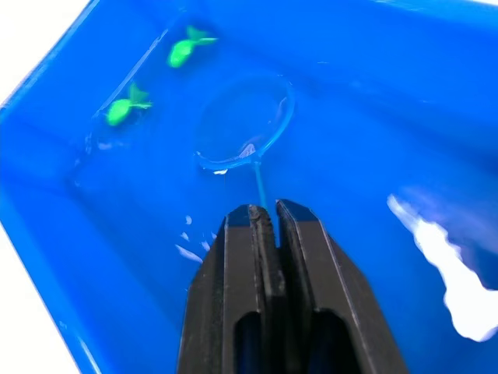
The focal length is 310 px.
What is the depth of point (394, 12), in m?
0.106
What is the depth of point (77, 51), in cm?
20.0
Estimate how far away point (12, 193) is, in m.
0.167
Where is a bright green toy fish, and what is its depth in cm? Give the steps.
Location: (182, 50)
Endpoints: (168, 58), (204, 32)
Apparent span = √((204 − 168)² + (58 − 32)²) = 44 px
Real span ≈ 3.2 cm
Depth = focal length × real span / apparent span = 310 × 3.2 / 44 = 22.5 cm
